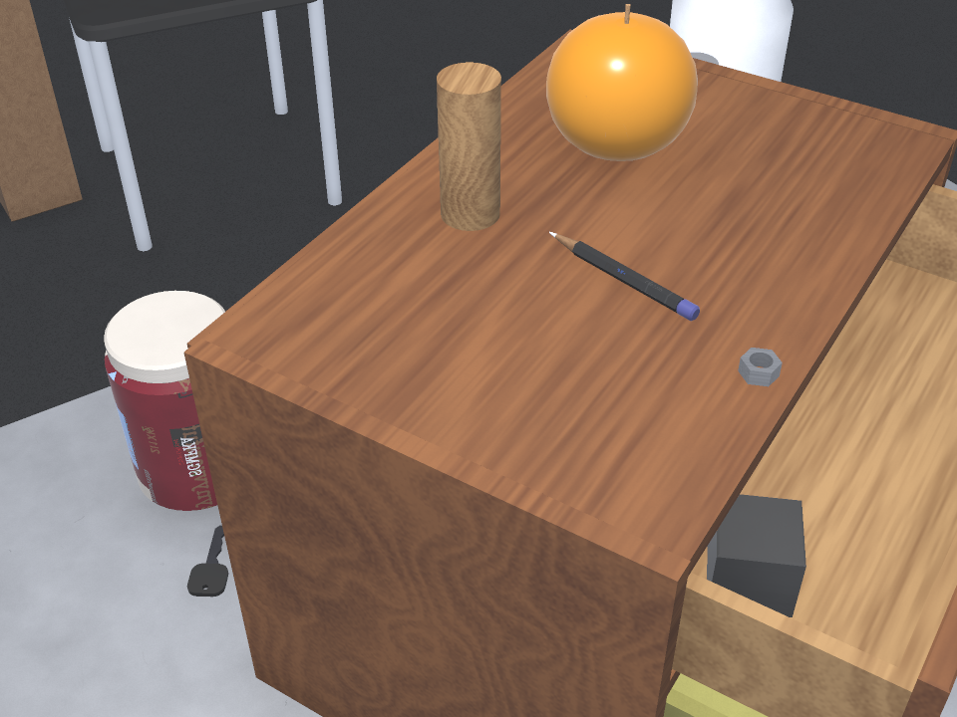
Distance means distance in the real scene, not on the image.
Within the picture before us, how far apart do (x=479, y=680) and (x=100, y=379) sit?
159.2 centimetres

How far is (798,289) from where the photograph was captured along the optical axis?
23.60 inches

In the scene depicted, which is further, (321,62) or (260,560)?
(321,62)

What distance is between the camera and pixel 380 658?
638 mm

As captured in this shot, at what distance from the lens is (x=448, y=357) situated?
0.564 meters

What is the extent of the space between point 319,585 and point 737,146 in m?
0.337

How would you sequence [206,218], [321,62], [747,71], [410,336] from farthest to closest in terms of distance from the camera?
[206,218], [321,62], [747,71], [410,336]

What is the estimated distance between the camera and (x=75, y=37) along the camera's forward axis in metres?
2.405

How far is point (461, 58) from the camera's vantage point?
287.5 centimetres

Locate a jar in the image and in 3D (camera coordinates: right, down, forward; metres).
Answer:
[161, 395], at (-0.197, 0.023, 0.762)

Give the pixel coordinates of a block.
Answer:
(761, 552)

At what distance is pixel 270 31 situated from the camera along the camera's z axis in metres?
2.555

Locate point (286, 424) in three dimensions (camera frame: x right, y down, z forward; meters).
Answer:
(-0.087, 0.030, 0.554)

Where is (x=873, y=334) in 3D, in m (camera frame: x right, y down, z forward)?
(0.226, -0.014, 0.698)

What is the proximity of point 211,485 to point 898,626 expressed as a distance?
462mm

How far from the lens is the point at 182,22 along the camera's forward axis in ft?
6.760

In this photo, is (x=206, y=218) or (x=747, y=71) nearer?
(x=747, y=71)

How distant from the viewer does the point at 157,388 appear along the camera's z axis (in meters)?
0.762

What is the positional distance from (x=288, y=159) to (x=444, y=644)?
2.070 metres
